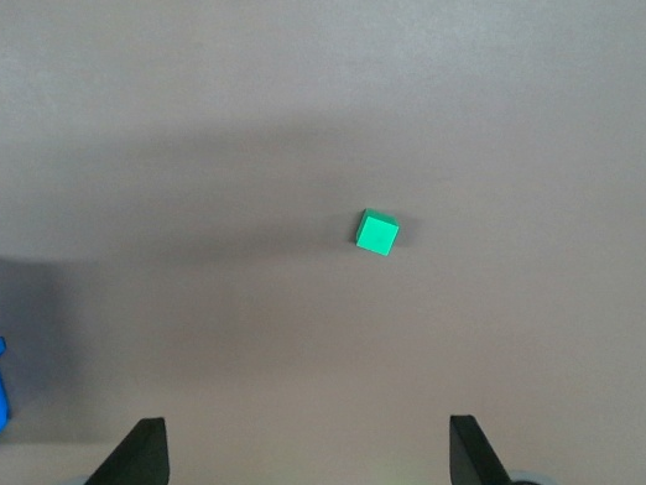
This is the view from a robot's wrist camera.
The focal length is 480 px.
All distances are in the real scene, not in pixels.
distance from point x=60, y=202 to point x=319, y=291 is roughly 31.3 centimeters
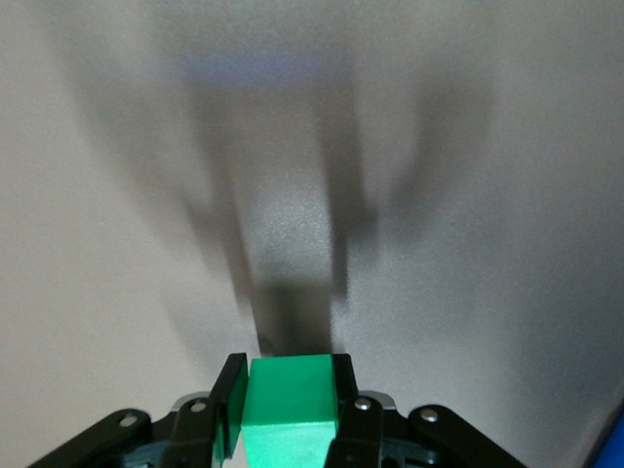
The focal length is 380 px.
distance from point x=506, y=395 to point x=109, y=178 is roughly 23.0 centimeters
